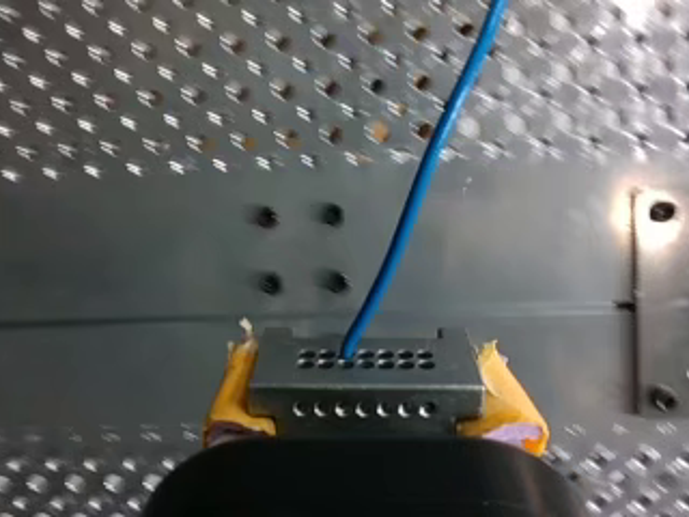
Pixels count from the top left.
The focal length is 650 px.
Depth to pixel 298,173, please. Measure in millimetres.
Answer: Around 291 millimetres
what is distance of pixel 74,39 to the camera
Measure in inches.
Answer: Around 11.6 inches
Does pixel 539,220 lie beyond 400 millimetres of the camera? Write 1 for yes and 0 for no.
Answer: 0
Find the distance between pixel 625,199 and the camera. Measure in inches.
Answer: Around 10.9 inches
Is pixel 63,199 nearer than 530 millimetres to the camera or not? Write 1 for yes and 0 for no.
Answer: 1
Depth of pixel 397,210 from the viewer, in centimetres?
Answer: Around 28.8 centimetres
